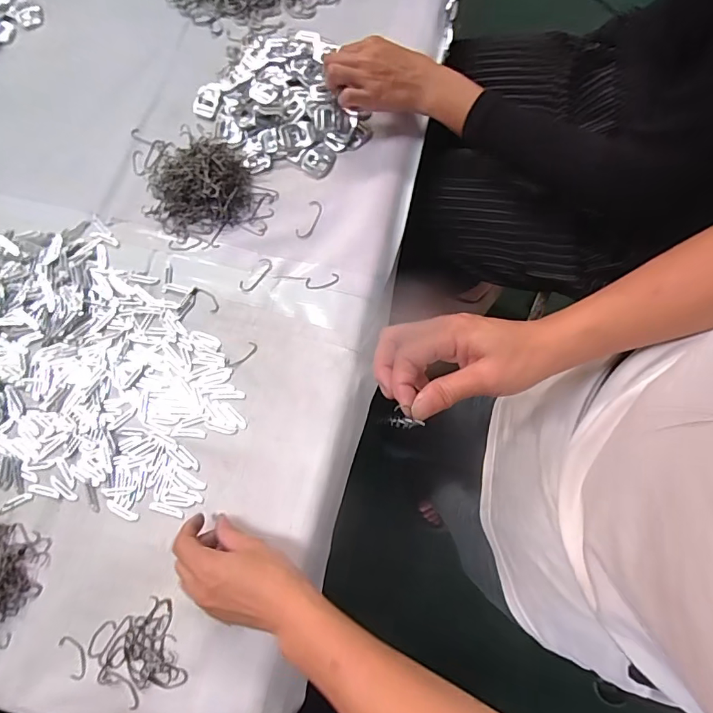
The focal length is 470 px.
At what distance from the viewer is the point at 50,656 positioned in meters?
0.419

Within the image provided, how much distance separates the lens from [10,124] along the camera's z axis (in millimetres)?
561

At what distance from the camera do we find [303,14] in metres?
0.592

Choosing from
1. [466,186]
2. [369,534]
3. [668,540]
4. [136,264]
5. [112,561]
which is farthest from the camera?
[369,534]

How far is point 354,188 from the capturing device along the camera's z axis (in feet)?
1.750

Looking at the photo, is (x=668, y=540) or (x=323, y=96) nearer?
(x=668, y=540)

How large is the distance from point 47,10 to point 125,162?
0.259 m

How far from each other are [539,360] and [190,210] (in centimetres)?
40.4

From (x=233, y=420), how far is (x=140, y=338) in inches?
5.35

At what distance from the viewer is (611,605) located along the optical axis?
28.5 centimetres

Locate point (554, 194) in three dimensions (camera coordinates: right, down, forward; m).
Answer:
(0.223, -0.183, 0.525)

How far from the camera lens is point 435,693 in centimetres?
28.8

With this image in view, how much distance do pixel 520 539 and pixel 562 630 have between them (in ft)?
0.251

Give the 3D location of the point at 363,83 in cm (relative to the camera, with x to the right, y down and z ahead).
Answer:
(0.7, -28.6, 48.7)

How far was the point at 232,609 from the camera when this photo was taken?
0.352m

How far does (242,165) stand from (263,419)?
29.1cm

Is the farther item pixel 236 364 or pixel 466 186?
pixel 466 186

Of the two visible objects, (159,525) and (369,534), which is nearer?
(159,525)

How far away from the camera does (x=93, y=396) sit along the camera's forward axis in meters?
0.475

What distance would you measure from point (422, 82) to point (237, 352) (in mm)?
341

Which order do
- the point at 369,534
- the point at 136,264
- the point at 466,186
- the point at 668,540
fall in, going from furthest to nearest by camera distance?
the point at 369,534 > the point at 466,186 > the point at 136,264 > the point at 668,540

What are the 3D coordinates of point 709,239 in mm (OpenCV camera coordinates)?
(229, -76, 302)

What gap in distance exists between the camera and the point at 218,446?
1.515ft
